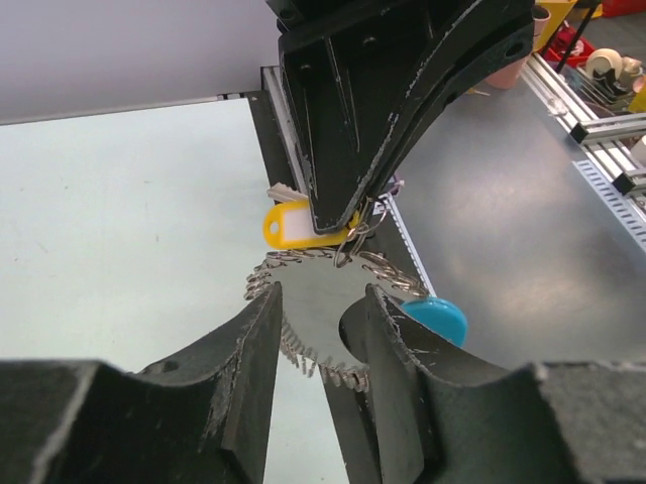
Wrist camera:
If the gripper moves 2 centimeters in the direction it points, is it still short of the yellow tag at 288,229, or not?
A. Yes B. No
A
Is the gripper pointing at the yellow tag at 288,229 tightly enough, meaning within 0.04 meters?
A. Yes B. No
A
